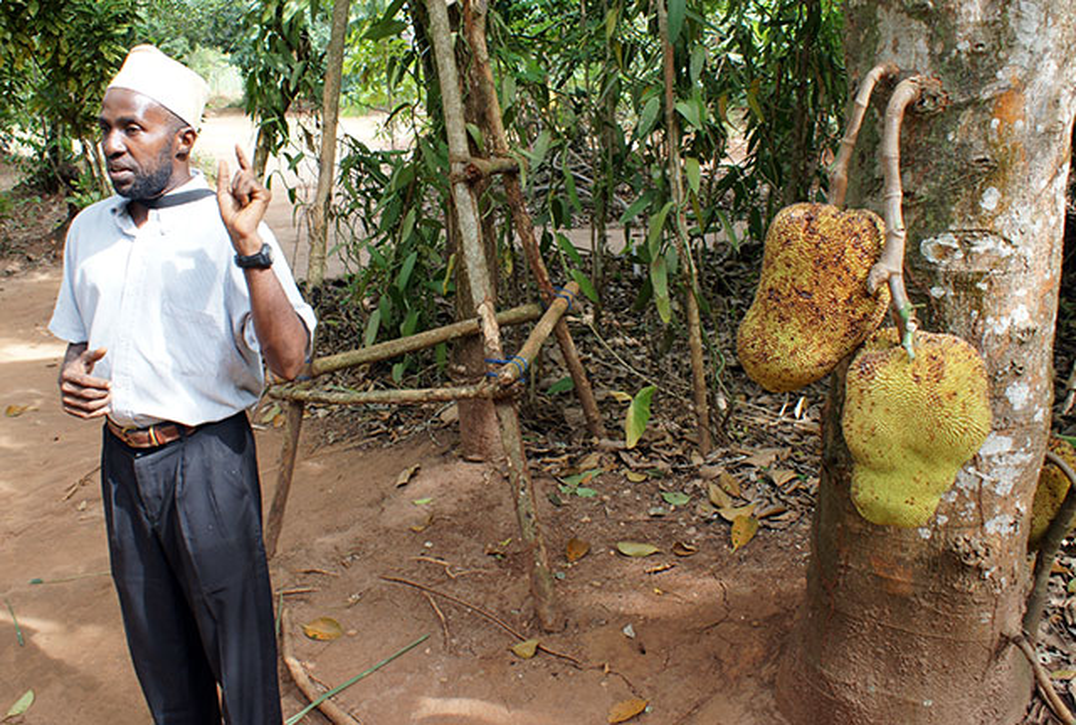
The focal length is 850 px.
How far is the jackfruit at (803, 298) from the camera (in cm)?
105.0
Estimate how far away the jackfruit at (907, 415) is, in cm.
100.4
